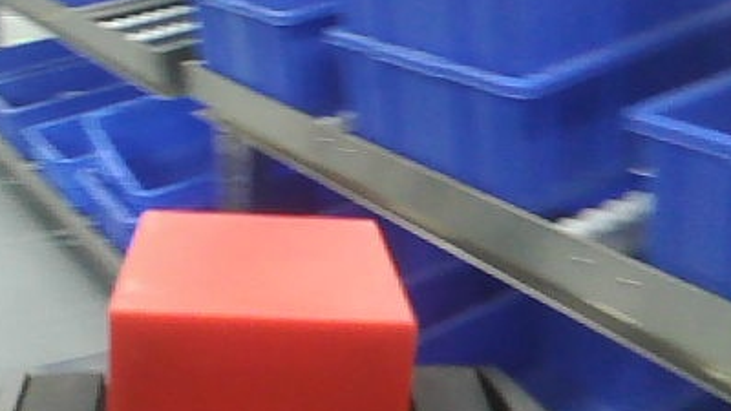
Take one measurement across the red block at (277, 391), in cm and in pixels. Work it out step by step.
Physical size: about 3.3 cm
Edge pixels: (109, 385), (408, 397)
Size in pixels = sqrt((408 - 109)^2 + (397 - 385)^2) = 299 px
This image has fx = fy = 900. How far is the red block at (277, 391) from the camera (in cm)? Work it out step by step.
Depth = focal length * physical size / size in pixels = 900 * 3.3 / 299 = 9.9 cm
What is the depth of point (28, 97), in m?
3.298
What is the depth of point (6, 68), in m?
3.281
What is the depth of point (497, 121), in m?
0.932
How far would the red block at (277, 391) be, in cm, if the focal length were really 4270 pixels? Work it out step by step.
Depth = focal length * physical size / size in pixels = 4270 * 3.3 / 299 = 47.1 cm
